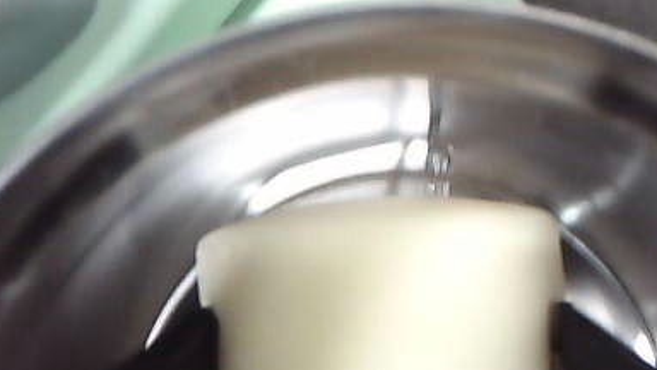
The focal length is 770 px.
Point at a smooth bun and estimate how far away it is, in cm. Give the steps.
Pixel: (385, 321)
Edges: (221, 341), (550, 312)
Size in pixels = sqrt((550 - 221)**2 + (341 - 312)**2) = 330 px
Actual size ~ 4.6 cm
Depth = focal length * actual size / size in pixels = 770 * 4.6 / 330 = 10.7 cm
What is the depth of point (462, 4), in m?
0.100
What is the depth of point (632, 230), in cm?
13.0
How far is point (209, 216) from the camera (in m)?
0.128
